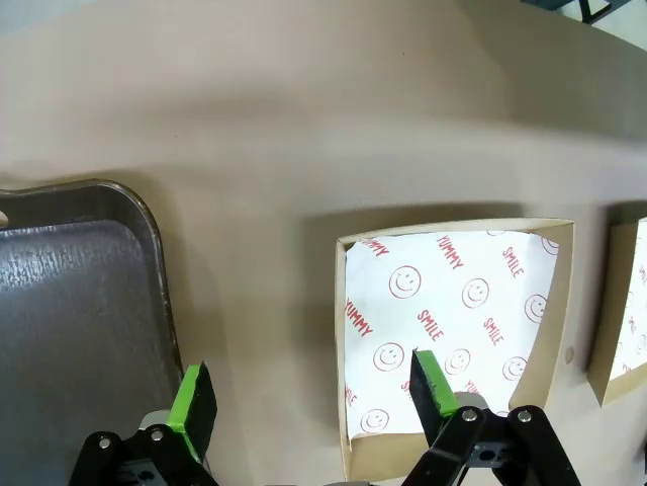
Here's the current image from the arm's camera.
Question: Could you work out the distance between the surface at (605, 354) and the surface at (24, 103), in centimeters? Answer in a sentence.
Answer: The segment joining the surface at (605, 354) and the surface at (24, 103) has a length of 41.3 centimeters.

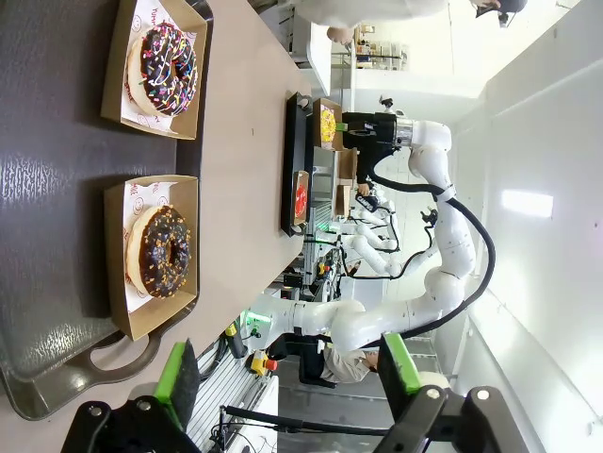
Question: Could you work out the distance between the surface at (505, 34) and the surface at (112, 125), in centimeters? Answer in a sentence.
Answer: The segment joining the surface at (505, 34) and the surface at (112, 125) has a length of 492.8 centimeters.

